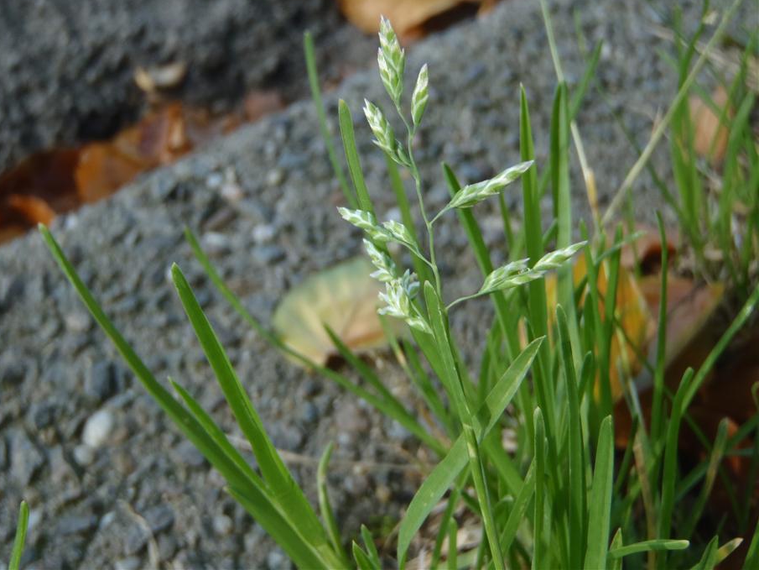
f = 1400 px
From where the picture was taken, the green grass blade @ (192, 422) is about 18cm away.
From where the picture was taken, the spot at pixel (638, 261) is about 24cm away.
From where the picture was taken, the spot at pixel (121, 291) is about 26cm away.
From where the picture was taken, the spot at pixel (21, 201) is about 31cm away.
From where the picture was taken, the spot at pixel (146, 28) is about 34cm away.
